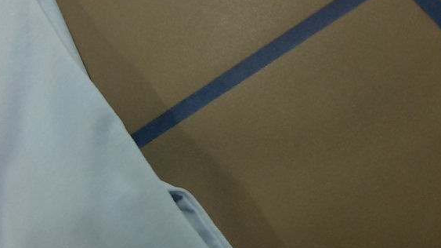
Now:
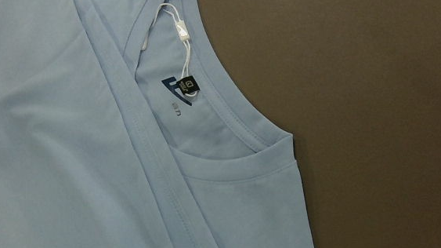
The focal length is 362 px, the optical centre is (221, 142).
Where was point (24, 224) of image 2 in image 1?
out of view
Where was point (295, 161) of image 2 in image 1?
out of view
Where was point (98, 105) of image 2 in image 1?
out of view
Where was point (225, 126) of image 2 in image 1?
out of view
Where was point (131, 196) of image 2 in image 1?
out of view
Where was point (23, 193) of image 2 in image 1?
out of view
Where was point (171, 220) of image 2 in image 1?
out of view
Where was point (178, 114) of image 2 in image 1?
out of view
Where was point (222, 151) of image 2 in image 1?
out of view
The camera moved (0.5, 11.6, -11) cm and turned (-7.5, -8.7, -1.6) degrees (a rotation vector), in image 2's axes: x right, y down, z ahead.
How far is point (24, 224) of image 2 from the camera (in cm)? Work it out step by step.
Same point in image 1: out of view, so can't triangulate
Depth by eye ≈ 34.8 cm
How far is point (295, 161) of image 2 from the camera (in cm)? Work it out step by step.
Same point in image 1: out of view, so can't triangulate
Depth by eye ≈ 26.0 cm
